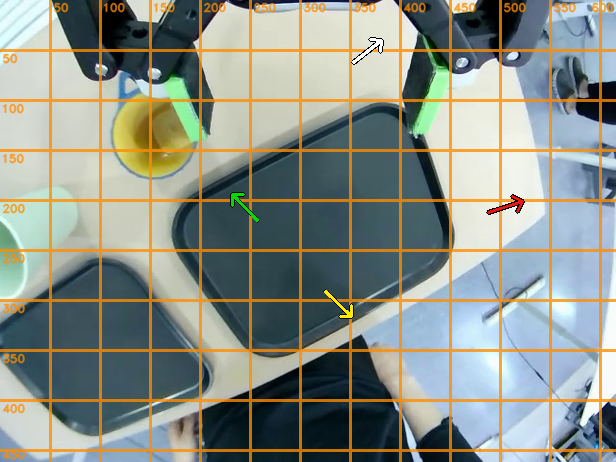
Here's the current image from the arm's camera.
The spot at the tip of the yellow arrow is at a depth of 19.3 inches.
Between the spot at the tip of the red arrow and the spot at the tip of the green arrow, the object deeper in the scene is the spot at the tip of the red arrow.
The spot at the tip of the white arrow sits 15.5 inches from the camera.
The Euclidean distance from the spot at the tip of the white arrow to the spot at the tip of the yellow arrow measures 15.0 inches.
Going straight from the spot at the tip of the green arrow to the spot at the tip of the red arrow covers 18.4 inches.
